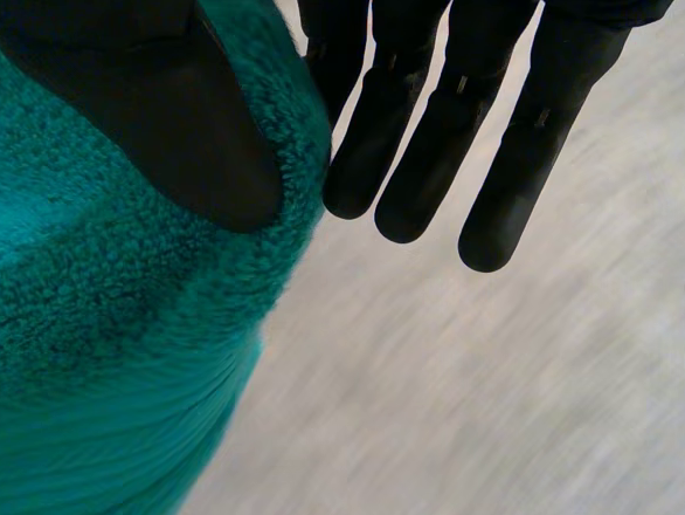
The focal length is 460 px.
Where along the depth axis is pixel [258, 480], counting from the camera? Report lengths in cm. Estimated at 50.0 centimetres.
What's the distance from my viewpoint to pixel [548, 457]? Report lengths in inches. Roughly 21.1 inches from the viewpoint.
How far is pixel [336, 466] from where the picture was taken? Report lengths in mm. Roughly 511 millimetres from the viewpoint.
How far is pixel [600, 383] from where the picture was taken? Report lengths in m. The depth is 0.556 metres.
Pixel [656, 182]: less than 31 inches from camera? Yes
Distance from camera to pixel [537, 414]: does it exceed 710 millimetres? No
